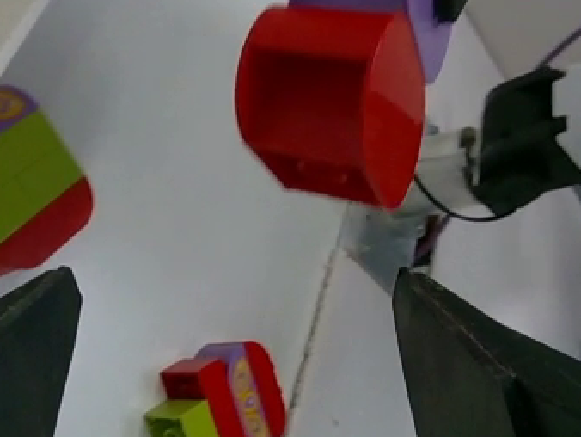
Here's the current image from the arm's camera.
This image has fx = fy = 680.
The red brick at x=329, y=104 lies at roughly 14.9 cm from the camera.
From the viewpoint of this photo, the spot at x=344, y=195 is 17.5 cm away.
The spot at x=33, y=6 and the red brick at x=329, y=104 are 15.1 cm apart.
